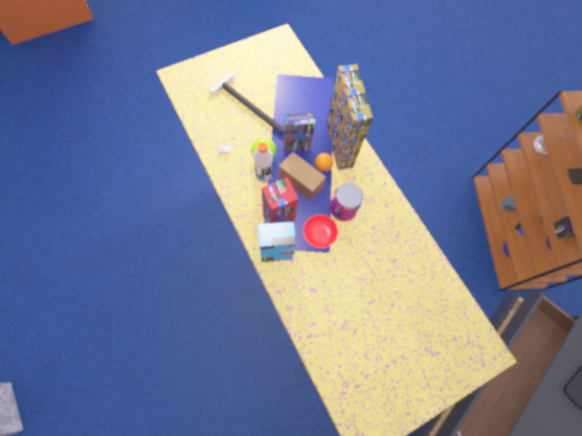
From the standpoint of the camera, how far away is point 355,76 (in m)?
1.158

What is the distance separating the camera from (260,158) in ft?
3.987

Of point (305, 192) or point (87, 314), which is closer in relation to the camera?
point (305, 192)

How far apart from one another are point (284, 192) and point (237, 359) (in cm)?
106.4

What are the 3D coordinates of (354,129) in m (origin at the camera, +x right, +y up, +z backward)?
(0.179, 0.252, -1.147)

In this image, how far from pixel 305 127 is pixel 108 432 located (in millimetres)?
1504

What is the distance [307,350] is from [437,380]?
372 mm

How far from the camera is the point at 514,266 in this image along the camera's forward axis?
190.9cm

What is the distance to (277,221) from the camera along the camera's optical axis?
1.186 metres

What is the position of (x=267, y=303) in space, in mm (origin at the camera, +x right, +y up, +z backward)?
(-111, -406, -1959)

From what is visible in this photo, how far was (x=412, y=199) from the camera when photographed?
2188 mm

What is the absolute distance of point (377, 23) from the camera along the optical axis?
8.609 ft

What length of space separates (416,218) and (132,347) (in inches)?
53.86

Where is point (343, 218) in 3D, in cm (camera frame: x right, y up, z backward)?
(16.6, 0.1, -127.9)

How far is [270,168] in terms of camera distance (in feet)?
4.207

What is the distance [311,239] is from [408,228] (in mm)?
320

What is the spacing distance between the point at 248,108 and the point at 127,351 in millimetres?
1219

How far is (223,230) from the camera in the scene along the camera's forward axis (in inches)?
81.81

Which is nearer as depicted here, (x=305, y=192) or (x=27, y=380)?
(x=305, y=192)

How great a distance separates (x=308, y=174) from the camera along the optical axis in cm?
128.2
